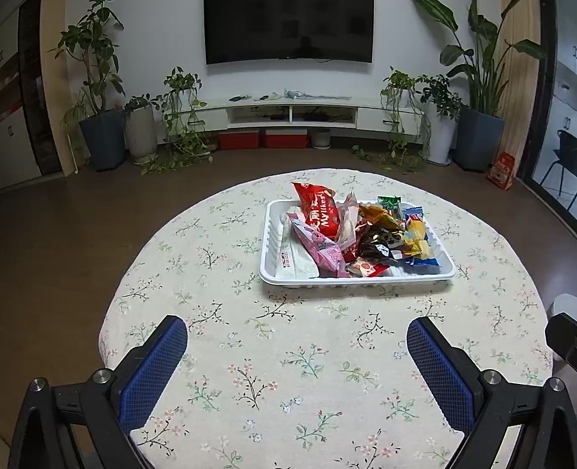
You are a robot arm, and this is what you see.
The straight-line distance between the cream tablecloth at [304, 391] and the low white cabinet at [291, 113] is 2.05 metres.
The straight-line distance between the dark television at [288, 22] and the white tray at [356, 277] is 2.21 metres.
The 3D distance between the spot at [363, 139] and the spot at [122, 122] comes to 2.13 metres.
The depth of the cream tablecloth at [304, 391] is 0.25 metres.
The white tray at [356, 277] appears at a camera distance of 0.36 metres.
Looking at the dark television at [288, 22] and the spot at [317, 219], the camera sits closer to the spot at [317, 219].
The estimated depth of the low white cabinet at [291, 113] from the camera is 1.98 metres.
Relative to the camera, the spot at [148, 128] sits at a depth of 1.92 metres.
